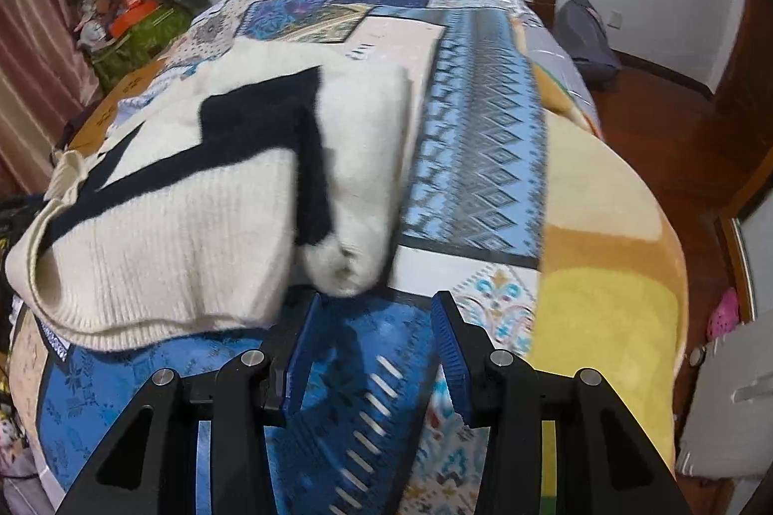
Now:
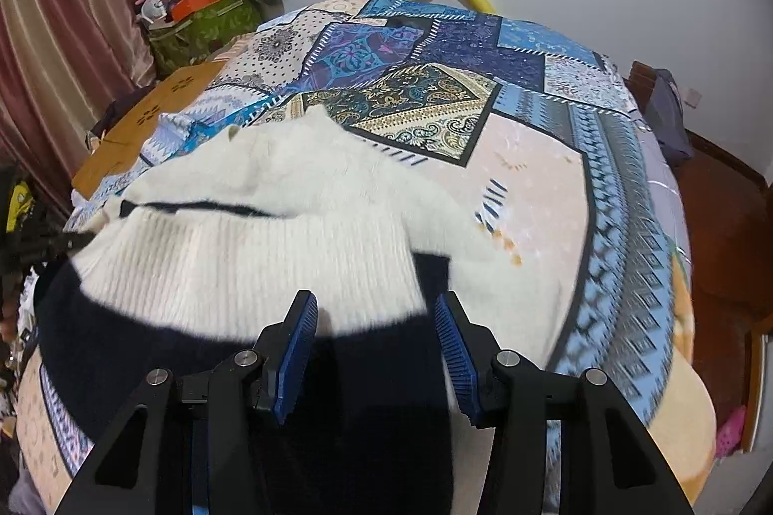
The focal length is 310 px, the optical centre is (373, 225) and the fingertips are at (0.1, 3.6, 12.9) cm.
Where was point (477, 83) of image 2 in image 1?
[361, 5]
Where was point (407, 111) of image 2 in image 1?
[304, 28]
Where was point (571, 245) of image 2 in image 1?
[418, 56]
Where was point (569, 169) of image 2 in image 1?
[427, 32]
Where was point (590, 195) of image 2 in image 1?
[441, 38]
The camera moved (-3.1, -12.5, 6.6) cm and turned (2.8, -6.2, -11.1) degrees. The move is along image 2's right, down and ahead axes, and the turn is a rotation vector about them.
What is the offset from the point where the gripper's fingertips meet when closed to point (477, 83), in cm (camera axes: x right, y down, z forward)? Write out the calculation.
Same point in image 1: (361, 5)
Lens distortion: too large to triangulate
Depth ≈ 28.1 cm
Right of the camera ≈ 10.6 cm
Down from the camera ≈ -14.7 cm
Offset = (right, down, depth) - fingertips = (10.6, -14.7, 28.1) - (0.1, 3.6, 12.9) = (10.5, -18.3, 15.2) cm
Between the fingers? no
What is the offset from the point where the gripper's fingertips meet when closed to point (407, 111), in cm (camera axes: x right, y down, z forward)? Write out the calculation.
Same point in image 1: (304, 28)
Lens distortion: too large to triangulate
Depth ≈ 24.7 cm
Right of the camera ≈ 2.8 cm
Down from the camera ≈ -9.6 cm
Offset = (right, down, depth) - fingertips = (2.8, -9.6, 24.7) - (0.1, 3.6, 12.9) = (2.7, -13.2, 11.8) cm
Between the fingers? no
